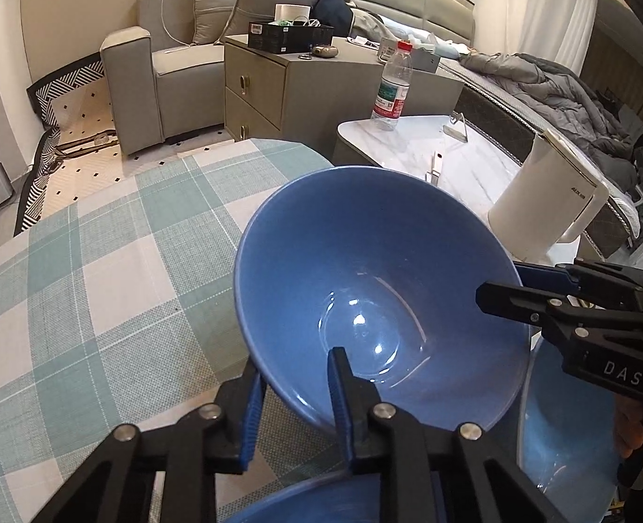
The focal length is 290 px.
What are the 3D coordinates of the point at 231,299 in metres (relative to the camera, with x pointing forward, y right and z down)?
(0.206, -0.067, 0.028)

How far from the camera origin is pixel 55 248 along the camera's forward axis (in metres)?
0.196

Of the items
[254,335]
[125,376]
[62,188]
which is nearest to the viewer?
[254,335]

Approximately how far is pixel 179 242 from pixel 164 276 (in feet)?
0.118

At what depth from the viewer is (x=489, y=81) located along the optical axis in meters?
1.419

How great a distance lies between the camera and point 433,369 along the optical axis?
17.2cm

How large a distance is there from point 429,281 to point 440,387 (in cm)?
7.6

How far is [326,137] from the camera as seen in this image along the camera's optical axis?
700 mm

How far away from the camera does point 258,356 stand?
0.325ft

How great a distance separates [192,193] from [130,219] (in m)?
0.068

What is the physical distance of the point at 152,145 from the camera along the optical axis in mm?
1037

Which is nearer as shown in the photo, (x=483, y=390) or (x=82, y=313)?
(x=483, y=390)

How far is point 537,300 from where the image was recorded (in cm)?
11.5

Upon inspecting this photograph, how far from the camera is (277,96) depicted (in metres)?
0.576

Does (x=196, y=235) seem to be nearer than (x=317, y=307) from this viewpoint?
No

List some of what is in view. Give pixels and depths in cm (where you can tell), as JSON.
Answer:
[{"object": "white kettle", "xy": [544, 205]}, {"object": "green checked tablecloth", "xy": [90, 275], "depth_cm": 19.0}, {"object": "water bottle", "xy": [392, 88]}, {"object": "large blue bowl", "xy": [371, 299], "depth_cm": 20.4}]

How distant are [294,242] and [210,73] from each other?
3.549 ft

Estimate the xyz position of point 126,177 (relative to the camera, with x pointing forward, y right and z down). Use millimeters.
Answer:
(895, -747, -344)
